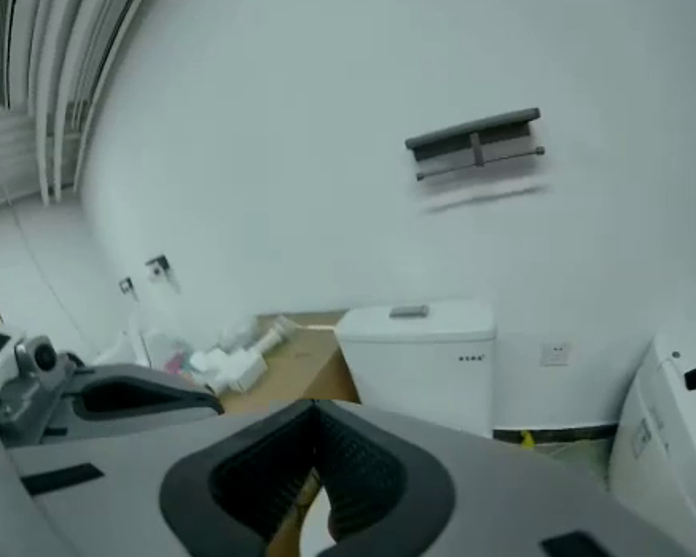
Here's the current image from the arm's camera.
point x=242, y=381 range from camera	603mm
farther one between point x=440, y=233 and point x=160, y=131	Point x=160, y=131
range to point x=298, y=274	912mm
viewer distance to point x=105, y=172	1411mm
nearer the camera, point x=123, y=339 or point x=320, y=156	Point x=320, y=156
point x=242, y=381 → point x=440, y=233 length	688mm
